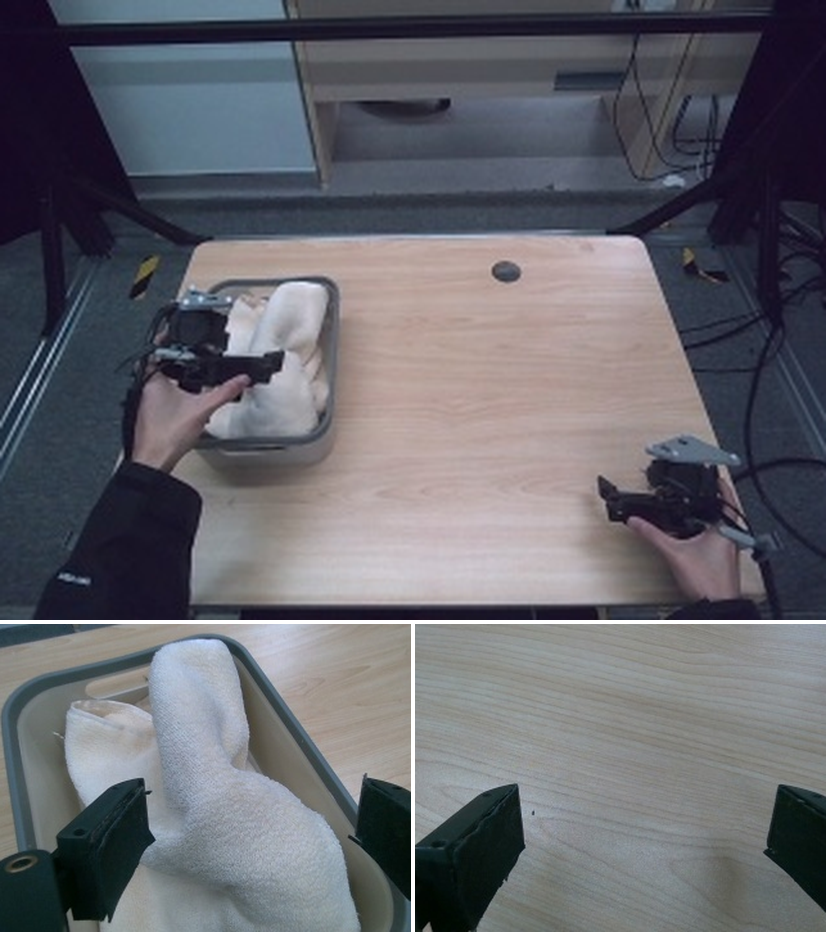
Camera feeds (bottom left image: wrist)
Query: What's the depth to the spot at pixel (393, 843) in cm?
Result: 7.5
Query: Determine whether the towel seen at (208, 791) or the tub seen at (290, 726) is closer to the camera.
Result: towel
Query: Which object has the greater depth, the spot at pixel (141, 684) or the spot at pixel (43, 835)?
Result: spot at pixel (141, 684)
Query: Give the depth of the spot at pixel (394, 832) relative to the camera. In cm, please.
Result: 7.5
